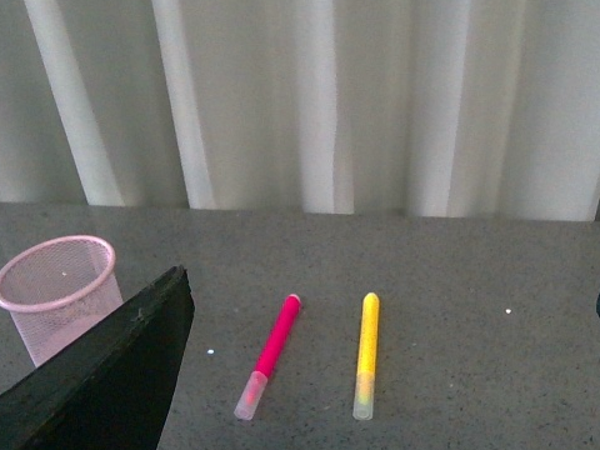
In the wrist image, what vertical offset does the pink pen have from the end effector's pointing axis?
29.0 cm down in the tool frame.

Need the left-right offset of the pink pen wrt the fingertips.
Roughly 8.2 cm left.

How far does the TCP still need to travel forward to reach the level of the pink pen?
About 19.7 cm, forward only.

